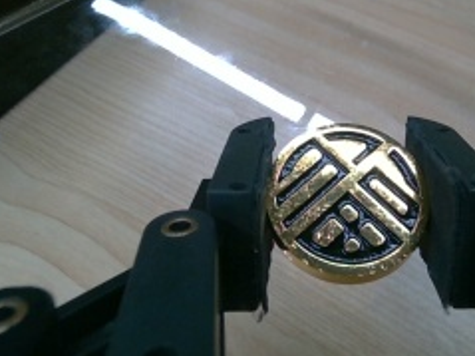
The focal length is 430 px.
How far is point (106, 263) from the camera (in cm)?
15.5
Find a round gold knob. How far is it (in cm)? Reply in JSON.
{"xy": [346, 207], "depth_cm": 8.6}
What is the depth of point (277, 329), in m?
0.14
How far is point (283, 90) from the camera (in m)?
0.20
